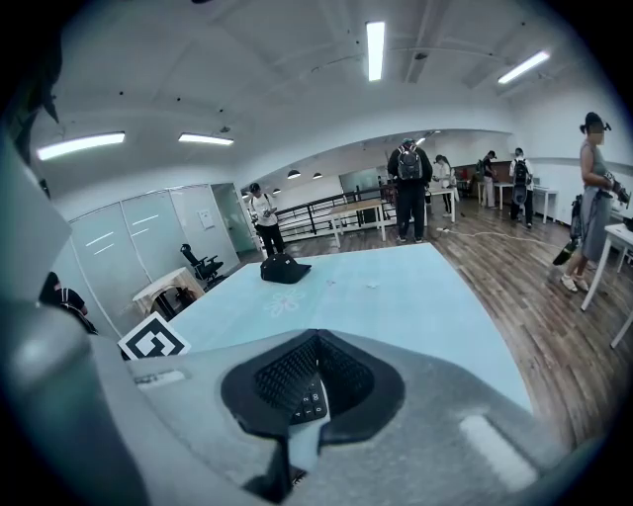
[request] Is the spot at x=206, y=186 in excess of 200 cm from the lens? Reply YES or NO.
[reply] YES
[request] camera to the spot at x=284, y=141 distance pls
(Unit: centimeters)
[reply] 325.1 cm, roughly.
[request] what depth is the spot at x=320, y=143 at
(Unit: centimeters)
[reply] The depth is 311.6 cm.
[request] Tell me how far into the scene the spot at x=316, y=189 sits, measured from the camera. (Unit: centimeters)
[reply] Close to 653.5 cm.
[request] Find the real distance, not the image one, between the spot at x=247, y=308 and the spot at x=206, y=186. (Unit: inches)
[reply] The distance is about 161.6 in.
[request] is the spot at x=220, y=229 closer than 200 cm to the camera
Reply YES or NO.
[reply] NO
